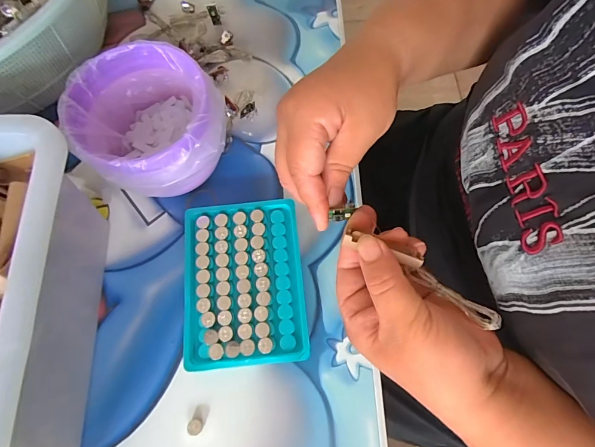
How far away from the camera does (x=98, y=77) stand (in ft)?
0.926

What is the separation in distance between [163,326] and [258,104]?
0.231 metres

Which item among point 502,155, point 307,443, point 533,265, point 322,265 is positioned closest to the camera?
point 533,265

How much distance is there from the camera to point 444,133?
387mm

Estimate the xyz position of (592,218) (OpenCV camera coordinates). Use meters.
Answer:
(0.141, -0.002, 0.168)

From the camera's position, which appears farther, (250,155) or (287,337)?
(250,155)

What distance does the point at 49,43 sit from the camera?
0.955ft

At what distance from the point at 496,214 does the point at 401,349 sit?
99 millimetres

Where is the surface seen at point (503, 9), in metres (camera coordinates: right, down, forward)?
(0.159, -0.165, 0.270)

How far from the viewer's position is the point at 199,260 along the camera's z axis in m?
0.288

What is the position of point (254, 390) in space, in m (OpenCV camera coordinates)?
(-0.033, 0.131, 0.274)

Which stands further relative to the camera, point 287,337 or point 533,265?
point 287,337

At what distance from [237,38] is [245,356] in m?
0.328

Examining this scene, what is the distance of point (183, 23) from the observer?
0.392 metres

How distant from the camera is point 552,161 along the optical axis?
0.184m

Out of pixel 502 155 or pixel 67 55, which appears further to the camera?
pixel 67 55

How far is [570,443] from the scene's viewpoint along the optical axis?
0.178m

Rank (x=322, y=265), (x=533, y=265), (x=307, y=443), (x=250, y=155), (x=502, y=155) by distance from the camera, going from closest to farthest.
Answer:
(x=533, y=265) < (x=502, y=155) < (x=307, y=443) < (x=322, y=265) < (x=250, y=155)

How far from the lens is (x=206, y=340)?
26.7 centimetres

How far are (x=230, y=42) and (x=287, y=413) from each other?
36.6 centimetres

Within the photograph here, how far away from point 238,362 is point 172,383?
61 millimetres

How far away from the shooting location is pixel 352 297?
0.229 m

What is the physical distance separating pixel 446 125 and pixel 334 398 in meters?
0.307
